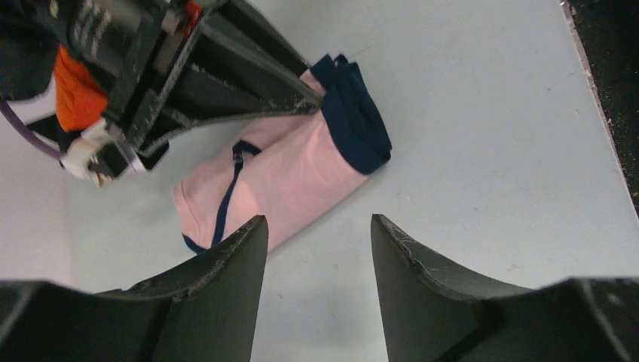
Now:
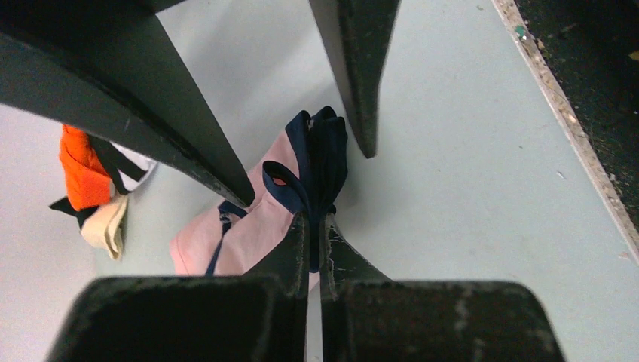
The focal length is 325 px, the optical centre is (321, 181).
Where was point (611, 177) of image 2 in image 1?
[608, 121]
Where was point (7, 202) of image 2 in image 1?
out of view
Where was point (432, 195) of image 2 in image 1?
[466, 126]
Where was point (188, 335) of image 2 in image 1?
on the gripper
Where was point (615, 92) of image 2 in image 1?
[624, 55]
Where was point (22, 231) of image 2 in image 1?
out of view
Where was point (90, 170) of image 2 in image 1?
[89, 89]
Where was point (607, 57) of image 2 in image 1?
[624, 27]
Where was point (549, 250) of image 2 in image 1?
[558, 169]
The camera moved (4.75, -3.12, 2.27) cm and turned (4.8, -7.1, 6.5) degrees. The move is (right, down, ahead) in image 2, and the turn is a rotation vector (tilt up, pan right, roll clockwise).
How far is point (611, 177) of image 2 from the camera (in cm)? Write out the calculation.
Match in image 1: (608, 121)
Lens distortion: small
Corrected for the turn = (608, 121) rotated by (-4.8, 7.1, -6.5) degrees = (674, 105)
Parallax in y = 105 − 177 = -72 px
Pixels from centre = 105 − 181 = -76 px
Depth = (focal length × move down − pixels from centre × move ahead) ÷ parallax = (325 × (-3.12) − (-76) × 2.27) ÷ (-72) = (-1014 − (-172.52)) ÷ (-72) = -841.48 ÷ (-72) = 11.7 cm
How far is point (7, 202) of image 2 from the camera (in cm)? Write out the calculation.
Match in image 1: out of view, so can't triangulate
Depth ≈ 53.6 cm
